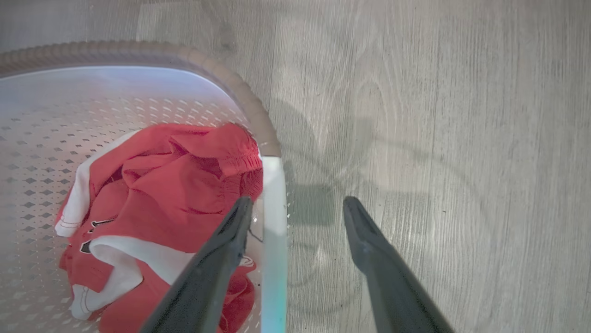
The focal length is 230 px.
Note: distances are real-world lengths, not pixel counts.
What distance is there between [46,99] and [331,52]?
258 millimetres

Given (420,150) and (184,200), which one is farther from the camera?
(420,150)

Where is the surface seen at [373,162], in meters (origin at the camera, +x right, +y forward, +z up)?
(0.085, 0.243, 0.003)

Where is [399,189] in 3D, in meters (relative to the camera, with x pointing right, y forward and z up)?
(0.111, 0.238, -0.026)

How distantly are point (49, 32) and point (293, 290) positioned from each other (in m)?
0.476

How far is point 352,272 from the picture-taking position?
24.0cm

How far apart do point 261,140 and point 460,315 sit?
0.912 ft

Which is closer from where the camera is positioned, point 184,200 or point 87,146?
point 184,200

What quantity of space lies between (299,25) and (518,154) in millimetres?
271

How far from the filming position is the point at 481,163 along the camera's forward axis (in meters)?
0.230

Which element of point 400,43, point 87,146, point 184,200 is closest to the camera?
point 184,200

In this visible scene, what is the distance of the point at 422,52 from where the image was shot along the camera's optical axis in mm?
241

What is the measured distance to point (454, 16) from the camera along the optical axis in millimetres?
238

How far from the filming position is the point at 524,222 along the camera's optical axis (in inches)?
8.73

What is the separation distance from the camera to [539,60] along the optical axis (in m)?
0.226

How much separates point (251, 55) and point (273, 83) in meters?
0.043

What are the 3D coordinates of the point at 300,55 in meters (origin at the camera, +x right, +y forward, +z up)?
(0.008, 0.256, 0.123)

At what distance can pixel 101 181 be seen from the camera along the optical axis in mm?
205

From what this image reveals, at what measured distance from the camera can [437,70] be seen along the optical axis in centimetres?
23.9

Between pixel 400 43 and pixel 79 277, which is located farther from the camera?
pixel 400 43

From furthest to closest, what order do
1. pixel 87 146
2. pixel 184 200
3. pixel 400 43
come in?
pixel 400 43
pixel 87 146
pixel 184 200

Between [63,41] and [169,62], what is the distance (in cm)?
32.8

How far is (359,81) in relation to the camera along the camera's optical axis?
248 millimetres
